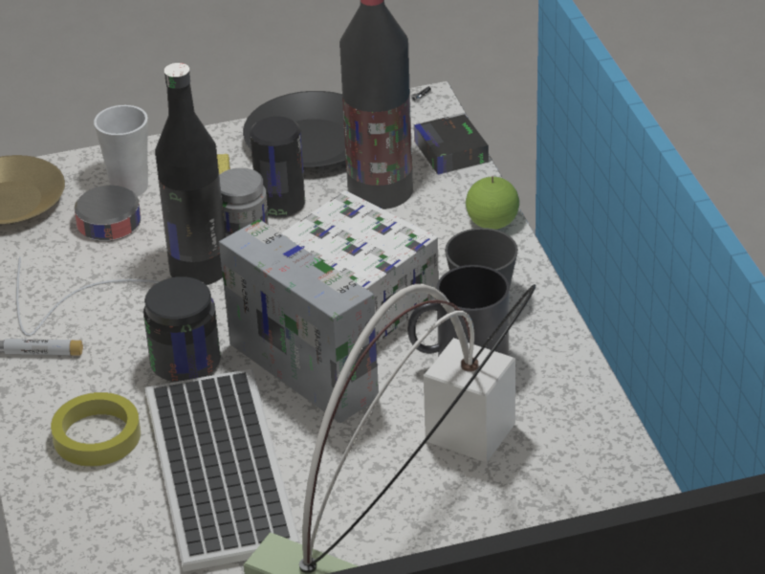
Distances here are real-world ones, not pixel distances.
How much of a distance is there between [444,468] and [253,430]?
0.225m

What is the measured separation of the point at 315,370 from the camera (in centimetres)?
245.4

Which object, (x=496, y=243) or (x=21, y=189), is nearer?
(x=496, y=243)

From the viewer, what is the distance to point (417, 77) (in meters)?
4.504

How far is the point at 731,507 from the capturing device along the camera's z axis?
176.8cm

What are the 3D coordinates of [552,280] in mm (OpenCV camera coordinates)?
(214, -8, 2663)

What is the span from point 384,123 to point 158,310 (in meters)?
0.425

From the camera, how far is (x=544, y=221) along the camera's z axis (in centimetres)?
319.9

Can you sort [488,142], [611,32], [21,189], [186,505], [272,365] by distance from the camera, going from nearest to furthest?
[186,505] → [272,365] → [21,189] → [488,142] → [611,32]

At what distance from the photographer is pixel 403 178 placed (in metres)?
2.777

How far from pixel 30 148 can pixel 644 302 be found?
74.79 inches

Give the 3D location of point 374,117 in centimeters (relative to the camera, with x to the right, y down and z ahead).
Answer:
(-1.0, -21.7, 270.1)

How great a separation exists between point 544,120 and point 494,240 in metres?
0.513

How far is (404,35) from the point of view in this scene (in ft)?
8.781

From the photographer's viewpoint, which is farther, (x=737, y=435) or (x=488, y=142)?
(x=488, y=142)

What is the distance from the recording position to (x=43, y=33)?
469.6 cm

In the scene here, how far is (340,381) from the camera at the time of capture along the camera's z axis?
2185 mm
